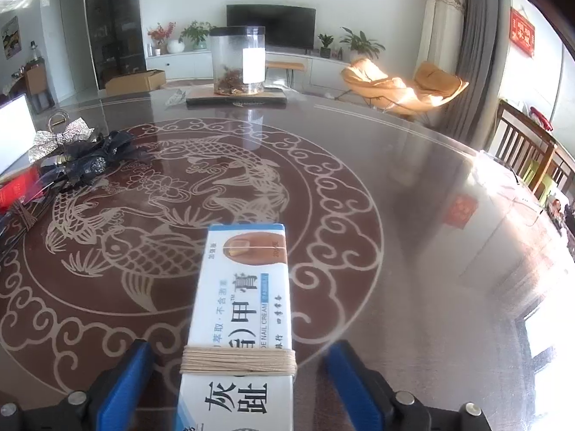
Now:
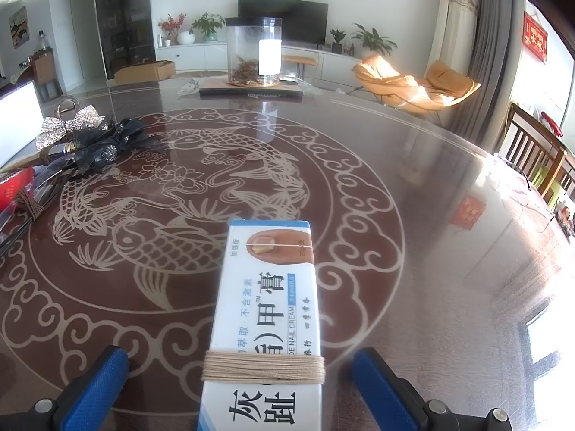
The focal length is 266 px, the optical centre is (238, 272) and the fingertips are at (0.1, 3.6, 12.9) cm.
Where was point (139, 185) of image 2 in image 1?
[127, 196]
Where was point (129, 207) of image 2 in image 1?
[117, 216]
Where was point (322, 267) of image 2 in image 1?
[300, 267]
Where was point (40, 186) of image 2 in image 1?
[33, 198]
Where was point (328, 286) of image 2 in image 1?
[305, 286]
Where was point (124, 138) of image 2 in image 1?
[112, 150]
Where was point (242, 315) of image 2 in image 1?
[217, 312]
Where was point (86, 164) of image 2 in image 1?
[77, 176]
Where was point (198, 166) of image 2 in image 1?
[182, 175]
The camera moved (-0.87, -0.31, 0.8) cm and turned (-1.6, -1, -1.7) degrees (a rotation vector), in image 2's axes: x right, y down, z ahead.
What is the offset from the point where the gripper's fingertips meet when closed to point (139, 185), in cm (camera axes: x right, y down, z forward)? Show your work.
In image 1: (127, 196)
Lens distortion: too large to triangulate
Depth by eye ≈ 19.6 cm
Right of the camera ≈ -7.9 cm
Down from the camera ≈ -7.0 cm
From the fingertips = (right, down, depth) − fingertips = (-7.9, -7.0, 19.6) − (0.1, 3.6, 12.9) = (-8.0, -10.6, 6.7) cm
Between the fingers? no
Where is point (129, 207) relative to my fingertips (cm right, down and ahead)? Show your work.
In image 1: (117, 216)
Lens distortion: too large to triangulate
Depth by eye ≈ 18.1 cm
Right of the camera ≈ -8.1 cm
Down from the camera ≈ -4.8 cm
From the fingertips = (right, down, depth) − fingertips = (-8.1, -4.8, 18.1) − (0.1, 3.6, 12.9) = (-8.2, -8.4, 5.2) cm
Between the fingers? no
